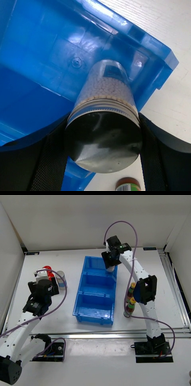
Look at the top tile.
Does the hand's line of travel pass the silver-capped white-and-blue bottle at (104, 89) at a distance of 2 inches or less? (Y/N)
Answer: Y.
